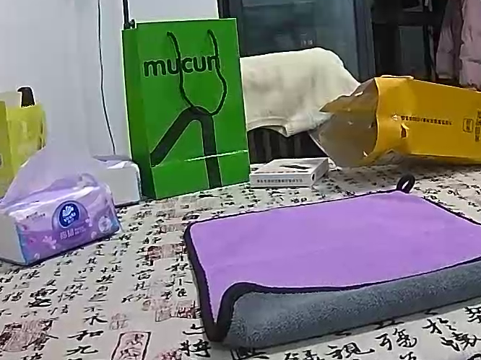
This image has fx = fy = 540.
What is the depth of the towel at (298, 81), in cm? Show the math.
Actual size ~ 27.4 cm
Edge pixels: (295, 51), (305, 130)
Size in pixels = sqrt((305 - 295)**2 + (130 - 51)**2) = 80 px
Depth = focal length * actual size / size in pixels = 540 * 27.4 / 80 = 184.9 cm
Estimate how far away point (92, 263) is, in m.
0.539
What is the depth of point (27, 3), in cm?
151.2
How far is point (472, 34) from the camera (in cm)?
285.0
